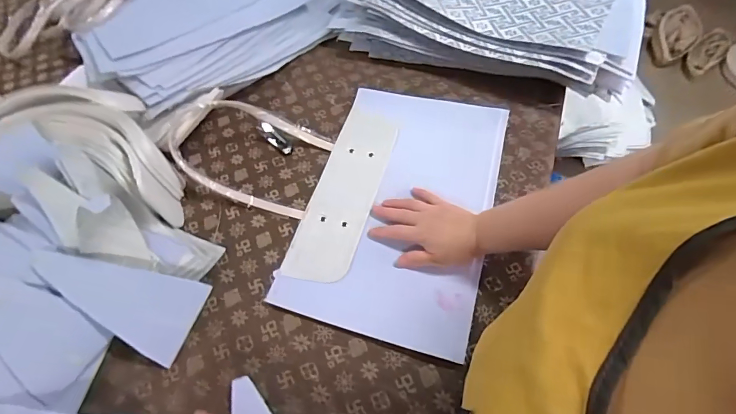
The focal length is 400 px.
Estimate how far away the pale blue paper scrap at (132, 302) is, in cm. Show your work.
Edge pixels: (35, 251), (188, 334)
Actual span ≈ 22.3 cm
Span in pixels = √((188 - 35)² + (334 - 251)²) = 174 px
Distance = focal length × actual span / span in pixels = 400 × 22.3 / 174 = 51.3 cm
